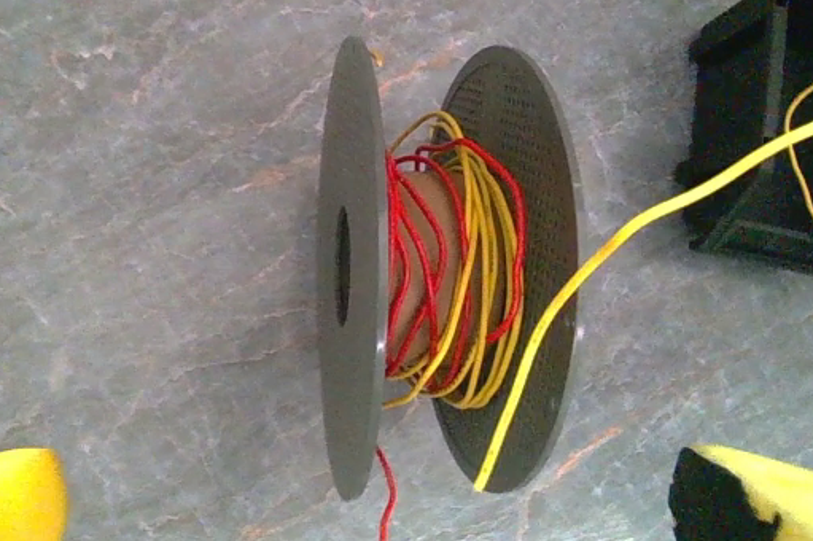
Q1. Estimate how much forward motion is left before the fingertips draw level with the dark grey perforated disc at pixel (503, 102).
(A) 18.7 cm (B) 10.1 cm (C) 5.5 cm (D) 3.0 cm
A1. (A) 18.7 cm

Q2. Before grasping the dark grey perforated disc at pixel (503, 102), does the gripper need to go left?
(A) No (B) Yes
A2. (A) No

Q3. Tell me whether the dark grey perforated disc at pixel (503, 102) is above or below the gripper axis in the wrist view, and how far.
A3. up: 1.4 cm

